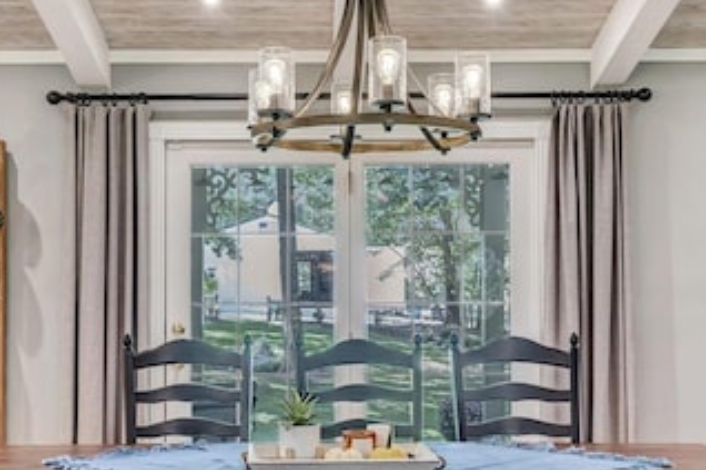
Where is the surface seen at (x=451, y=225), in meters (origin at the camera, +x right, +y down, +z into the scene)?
(0.48, -0.05, 5.09)

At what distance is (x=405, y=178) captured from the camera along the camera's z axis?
510 centimetres

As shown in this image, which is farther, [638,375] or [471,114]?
[638,375]

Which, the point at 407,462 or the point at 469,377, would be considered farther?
the point at 469,377

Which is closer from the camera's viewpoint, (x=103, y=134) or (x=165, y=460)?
(x=165, y=460)

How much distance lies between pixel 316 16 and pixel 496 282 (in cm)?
154

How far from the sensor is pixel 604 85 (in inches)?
196

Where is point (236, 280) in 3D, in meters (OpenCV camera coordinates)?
(-0.57, 0.22, 5.05)

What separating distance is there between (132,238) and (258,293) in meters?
0.66

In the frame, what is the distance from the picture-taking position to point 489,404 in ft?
16.7

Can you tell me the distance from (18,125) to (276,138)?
8.42 ft

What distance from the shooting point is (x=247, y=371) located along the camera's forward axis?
3.62m

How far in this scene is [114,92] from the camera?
16.4ft

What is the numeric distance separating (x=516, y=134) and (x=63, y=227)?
2.23m

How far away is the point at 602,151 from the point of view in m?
4.90

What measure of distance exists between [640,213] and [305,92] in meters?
1.70

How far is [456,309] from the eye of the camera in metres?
5.07

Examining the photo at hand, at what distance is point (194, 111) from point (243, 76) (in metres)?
0.29

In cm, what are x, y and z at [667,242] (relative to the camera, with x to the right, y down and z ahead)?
(150, 4, 501)

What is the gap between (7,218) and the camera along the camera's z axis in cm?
499

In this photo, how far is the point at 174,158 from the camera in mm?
5072
